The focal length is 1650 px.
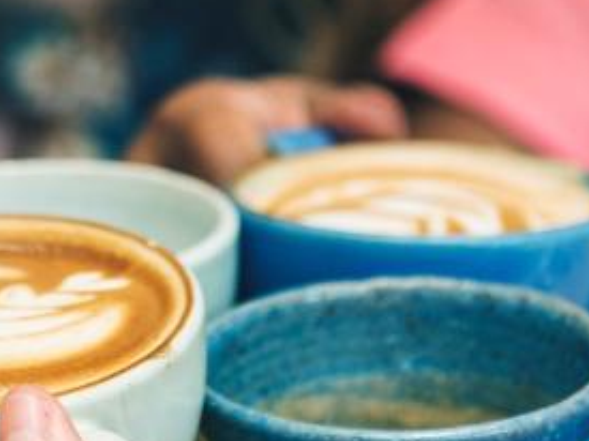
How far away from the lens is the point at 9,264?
1.38 ft

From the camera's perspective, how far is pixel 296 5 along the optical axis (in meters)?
0.89

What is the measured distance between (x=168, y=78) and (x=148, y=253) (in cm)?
46

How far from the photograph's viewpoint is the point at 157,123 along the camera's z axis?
66cm

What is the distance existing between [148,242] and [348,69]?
481mm

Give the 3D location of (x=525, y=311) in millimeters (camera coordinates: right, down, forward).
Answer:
(57, 23, 430)

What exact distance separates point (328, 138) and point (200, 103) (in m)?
0.07

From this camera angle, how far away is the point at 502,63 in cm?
75

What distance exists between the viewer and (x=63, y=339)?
1.21ft

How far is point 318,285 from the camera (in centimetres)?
44

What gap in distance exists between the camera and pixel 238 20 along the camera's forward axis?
89cm

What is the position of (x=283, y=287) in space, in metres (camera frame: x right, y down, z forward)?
(0.00, 0.02, 0.47)

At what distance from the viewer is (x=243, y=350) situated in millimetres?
418

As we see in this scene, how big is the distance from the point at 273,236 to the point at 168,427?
0.37 feet

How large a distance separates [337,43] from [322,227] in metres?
0.43

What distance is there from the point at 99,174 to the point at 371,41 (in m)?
0.41

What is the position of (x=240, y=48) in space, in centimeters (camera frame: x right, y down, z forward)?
(-3, -9, 88)

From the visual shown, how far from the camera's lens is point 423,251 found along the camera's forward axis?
455 millimetres
